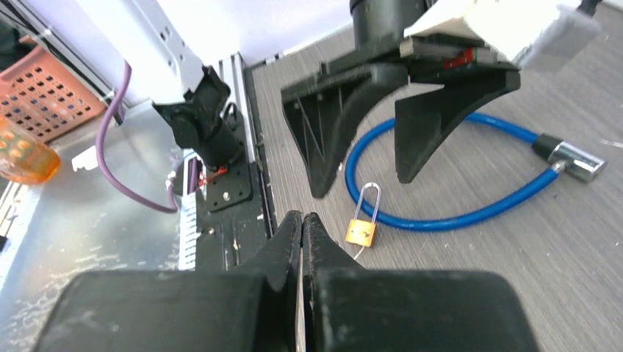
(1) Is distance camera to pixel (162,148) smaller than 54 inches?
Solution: yes
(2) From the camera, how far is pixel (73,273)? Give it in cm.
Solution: Close to 47.4 centimetres.
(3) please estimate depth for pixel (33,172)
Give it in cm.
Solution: I'd estimate 62.8 centimetres.
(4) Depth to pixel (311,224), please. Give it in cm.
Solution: I'd estimate 12.1 centimetres.
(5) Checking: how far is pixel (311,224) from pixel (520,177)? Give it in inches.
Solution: approx 12.3 inches
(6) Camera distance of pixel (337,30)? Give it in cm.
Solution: The depth is 64.2 centimetres.
